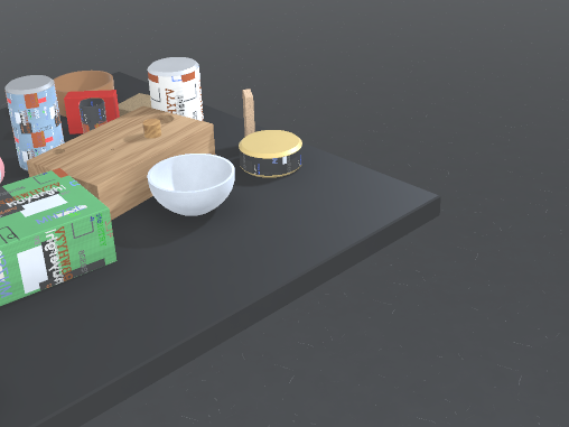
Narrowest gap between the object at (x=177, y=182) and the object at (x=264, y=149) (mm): 50
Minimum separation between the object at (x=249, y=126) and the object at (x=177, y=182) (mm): 108
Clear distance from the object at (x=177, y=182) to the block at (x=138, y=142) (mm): 9
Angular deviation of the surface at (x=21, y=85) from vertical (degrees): 88
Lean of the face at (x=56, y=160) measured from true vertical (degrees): 90
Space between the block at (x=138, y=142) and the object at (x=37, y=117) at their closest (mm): 38
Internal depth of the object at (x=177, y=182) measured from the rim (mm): 44
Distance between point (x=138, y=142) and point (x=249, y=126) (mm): 160
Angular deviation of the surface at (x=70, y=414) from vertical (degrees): 1
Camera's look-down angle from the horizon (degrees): 29
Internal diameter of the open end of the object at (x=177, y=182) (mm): 100
